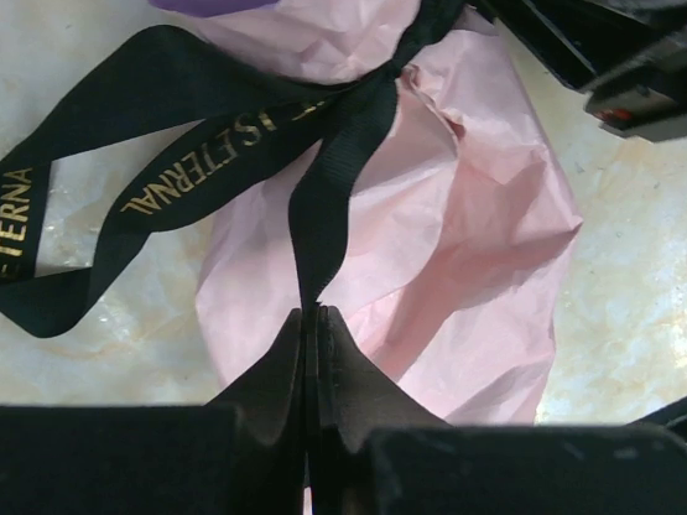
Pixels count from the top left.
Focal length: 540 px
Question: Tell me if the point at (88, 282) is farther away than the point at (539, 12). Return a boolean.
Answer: True

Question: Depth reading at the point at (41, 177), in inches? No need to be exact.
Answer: 8

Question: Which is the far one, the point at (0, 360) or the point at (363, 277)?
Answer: point at (0, 360)

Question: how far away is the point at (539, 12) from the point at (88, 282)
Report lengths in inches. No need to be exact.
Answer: 8

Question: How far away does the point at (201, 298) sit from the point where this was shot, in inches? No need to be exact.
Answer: 7

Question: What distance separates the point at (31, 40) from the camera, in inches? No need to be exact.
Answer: 7

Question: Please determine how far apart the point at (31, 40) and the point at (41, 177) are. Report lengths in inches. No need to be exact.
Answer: 2

